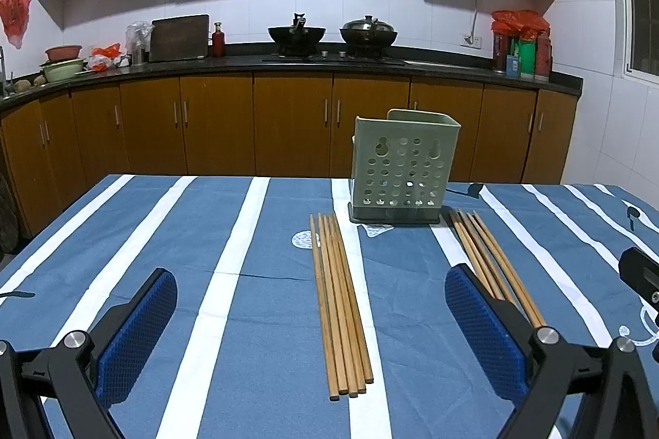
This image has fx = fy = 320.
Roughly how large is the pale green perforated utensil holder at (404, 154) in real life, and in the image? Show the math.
Actual size ≈ 15.5 cm
Opposite edges: (400, 223), (408, 110)
Apparent size = √((408 - 400)² + (223 - 110)²) = 113 px
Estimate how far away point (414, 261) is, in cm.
34.9
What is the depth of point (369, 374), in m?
0.211
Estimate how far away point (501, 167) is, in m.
1.638
